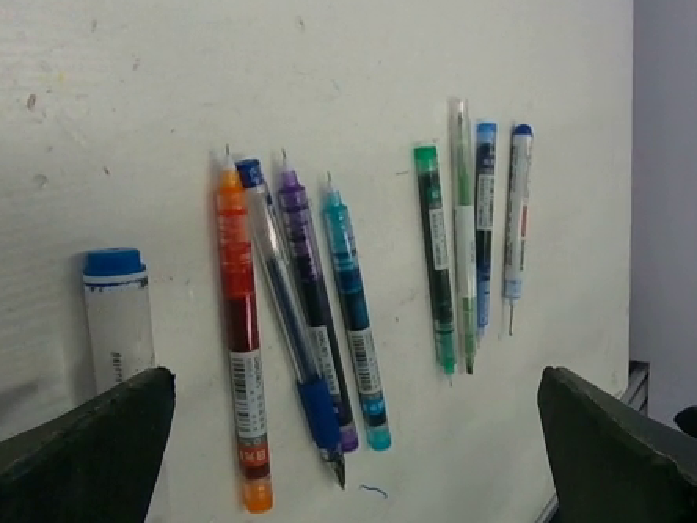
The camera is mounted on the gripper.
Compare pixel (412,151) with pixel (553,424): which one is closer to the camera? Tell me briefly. Closer: pixel (553,424)
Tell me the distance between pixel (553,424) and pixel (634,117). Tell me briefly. About 567 mm, straight-line.
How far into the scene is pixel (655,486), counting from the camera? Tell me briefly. 84 mm from the camera.
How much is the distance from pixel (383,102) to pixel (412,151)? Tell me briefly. approx 30 mm
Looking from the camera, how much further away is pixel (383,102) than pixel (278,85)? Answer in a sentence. That's about 47 mm.
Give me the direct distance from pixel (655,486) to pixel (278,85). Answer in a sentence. My estimate is 175 mm.
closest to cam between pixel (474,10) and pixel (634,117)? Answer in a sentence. I'd say pixel (474,10).
